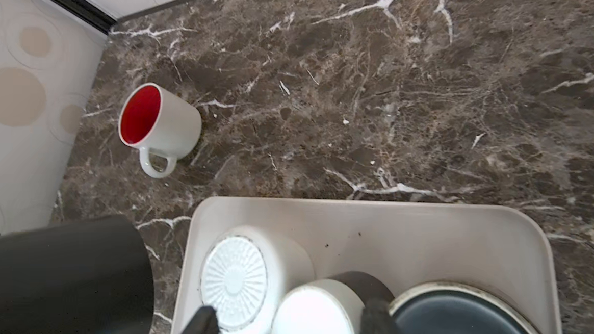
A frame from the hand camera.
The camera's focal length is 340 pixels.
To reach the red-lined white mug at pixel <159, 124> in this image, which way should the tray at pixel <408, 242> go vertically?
Up

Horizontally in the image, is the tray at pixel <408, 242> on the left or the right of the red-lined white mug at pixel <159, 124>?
Right

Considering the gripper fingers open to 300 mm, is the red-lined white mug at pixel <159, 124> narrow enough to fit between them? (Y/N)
Y

